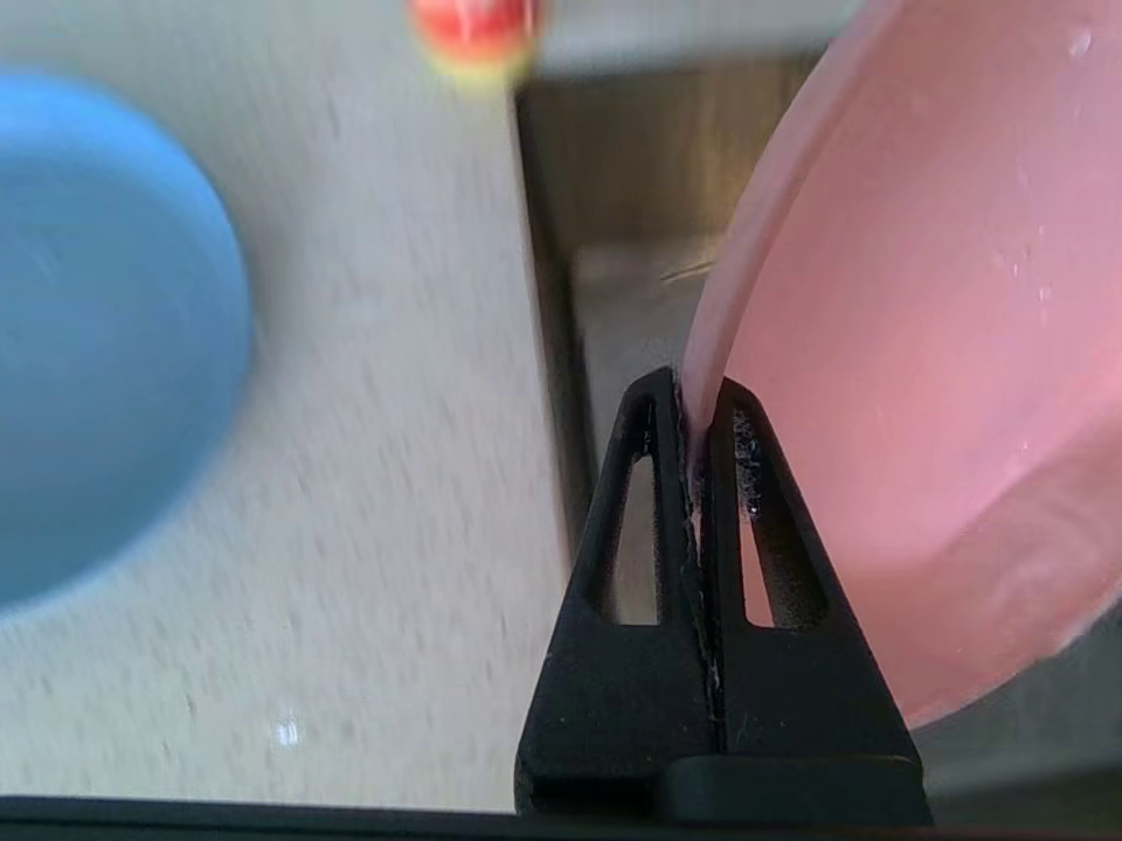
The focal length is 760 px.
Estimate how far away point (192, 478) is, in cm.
28.2
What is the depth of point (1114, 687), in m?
0.489
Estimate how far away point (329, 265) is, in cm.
30.1
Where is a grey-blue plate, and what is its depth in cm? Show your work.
Position in the image: (56, 299)
Opposite edges: (53, 78), (53, 588)
Apparent size = 588 - 78 = 510 px
Actual size ≈ 19.6 cm
Depth = focal length * actual size / apparent size = 760 * 19.6 / 510 = 29.2 cm
